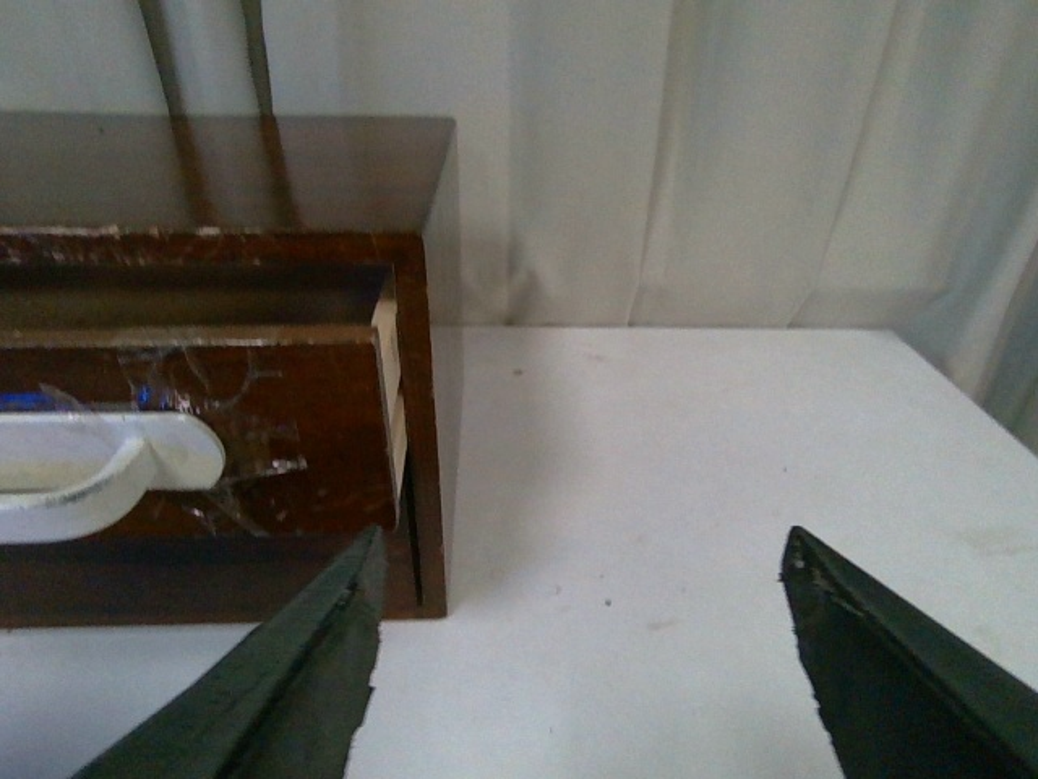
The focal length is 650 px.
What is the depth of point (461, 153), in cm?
54.6
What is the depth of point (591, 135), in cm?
52.9
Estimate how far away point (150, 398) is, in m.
0.199
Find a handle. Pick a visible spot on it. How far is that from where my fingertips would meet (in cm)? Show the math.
Where the fingertips would meet: pixel (570, 542), depth ~ 10.0 cm
Handle: pixel (146, 450), depth ~ 20.2 cm
Ahead = object depth - fingertip depth = 20.2 - 10.0 = 10.2 cm
Right of the fingertips ~ -12.5 cm
Down from the fingertips ~ -0.6 cm
Total distance = sqrt(ahead**2 + right**2 + down**2) = sqrt(10.2**2 + (-12.5)**2 + (-0.6)**2) = 16.1 cm
